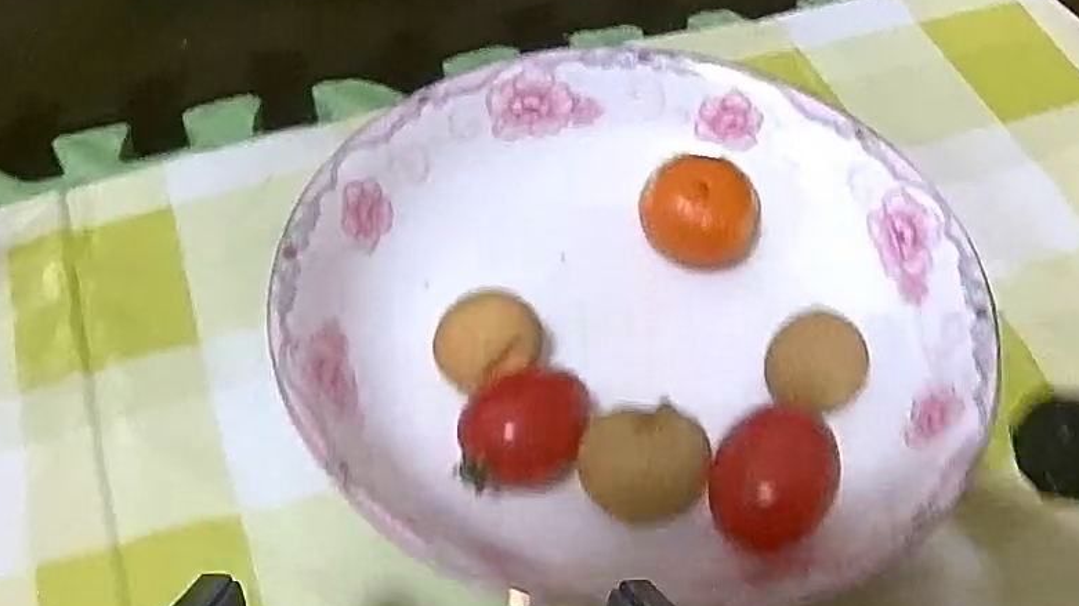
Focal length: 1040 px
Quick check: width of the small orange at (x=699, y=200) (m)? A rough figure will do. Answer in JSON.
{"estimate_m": 0.03}
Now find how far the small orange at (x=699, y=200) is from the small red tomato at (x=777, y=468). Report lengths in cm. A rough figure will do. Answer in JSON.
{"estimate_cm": 9}
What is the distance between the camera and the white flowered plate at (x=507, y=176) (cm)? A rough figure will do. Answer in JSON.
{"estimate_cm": 30}
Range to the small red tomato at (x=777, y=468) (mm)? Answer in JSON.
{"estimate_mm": 215}
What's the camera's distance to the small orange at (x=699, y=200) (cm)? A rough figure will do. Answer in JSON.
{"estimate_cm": 27}
